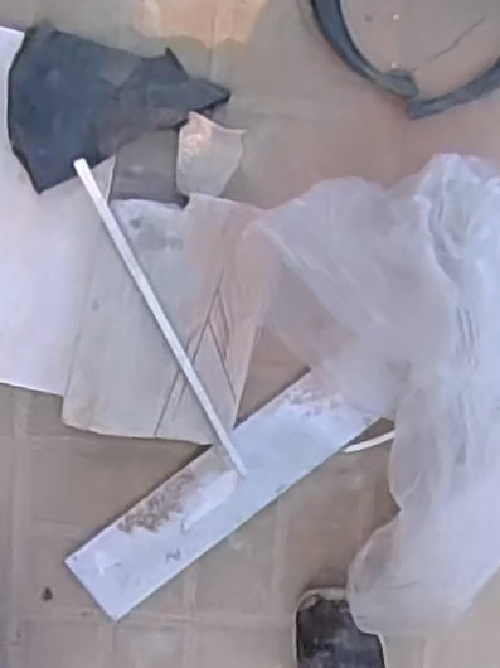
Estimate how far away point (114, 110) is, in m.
1.00
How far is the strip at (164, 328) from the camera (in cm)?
103.1
